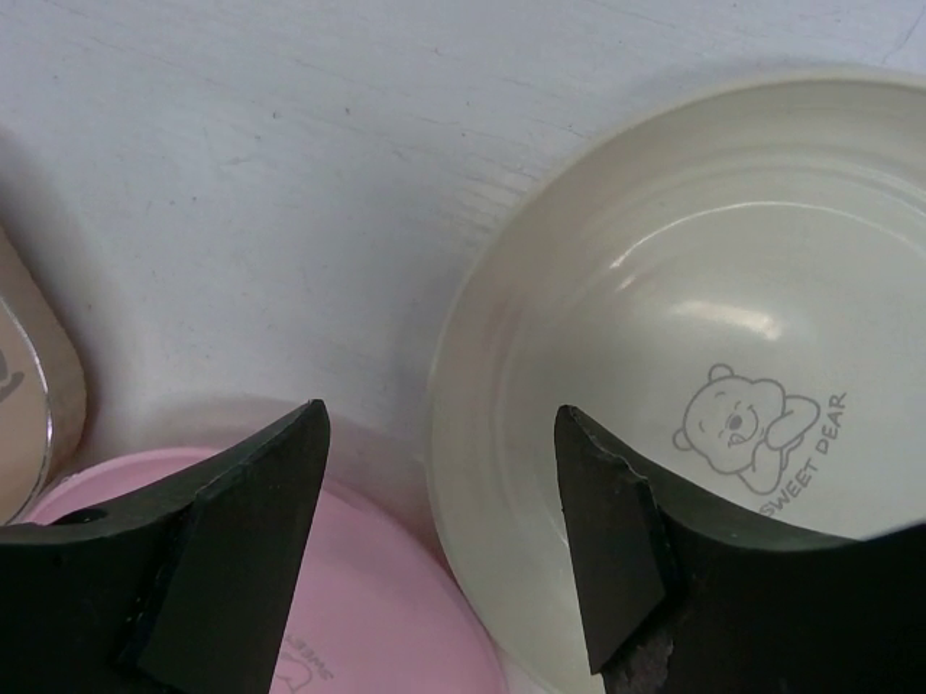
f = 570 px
1. Relative to my fingertips, how far to the side is the panda plate located at (x=712, y=288) in millimetres? Leave out the unit. Count right as positive.
82
2. How far does the arm still need to advance before the fingertips are even with the panda plate located at (x=712, y=288) in millimetres? Leave out the unit.
44
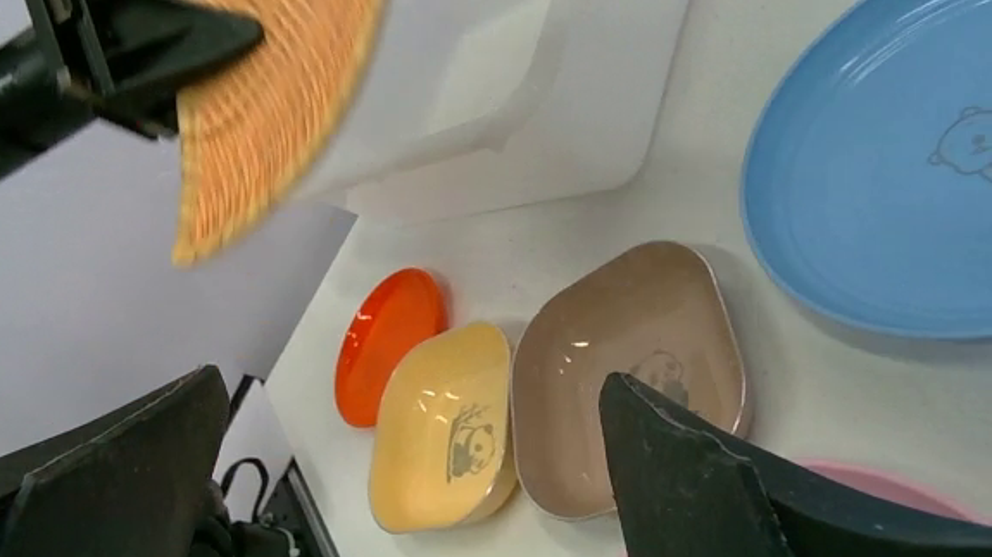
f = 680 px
3. Relative to my fingertips, how far to the side is the blue plate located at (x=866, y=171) in millimetres? Leave out the unit. Use signs: + is right.
215
4. How far does the arm still need to advance before the fingertips are even with the blue plate in millimetres? Leave out the unit.
180
